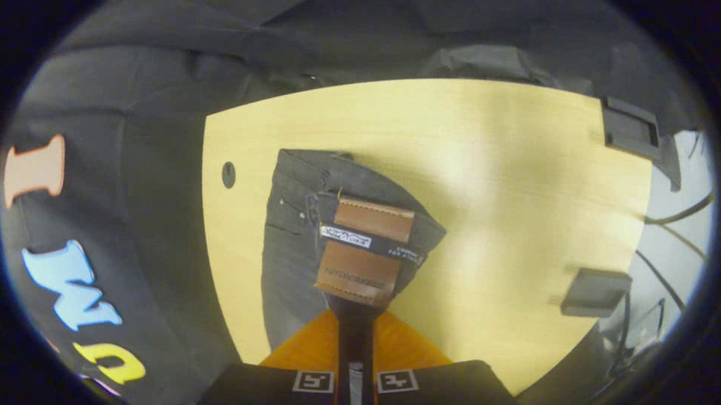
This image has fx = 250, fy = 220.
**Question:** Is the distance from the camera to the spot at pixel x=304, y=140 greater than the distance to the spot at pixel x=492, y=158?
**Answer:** yes

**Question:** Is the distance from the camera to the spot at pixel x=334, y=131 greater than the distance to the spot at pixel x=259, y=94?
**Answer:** no

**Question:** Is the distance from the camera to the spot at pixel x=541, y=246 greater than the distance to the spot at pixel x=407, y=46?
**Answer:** no

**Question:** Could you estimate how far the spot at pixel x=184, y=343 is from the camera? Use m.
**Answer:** Somewhere near 0.57 m.

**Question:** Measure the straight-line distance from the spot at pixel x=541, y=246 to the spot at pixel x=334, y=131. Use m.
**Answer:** Approximately 0.29 m.

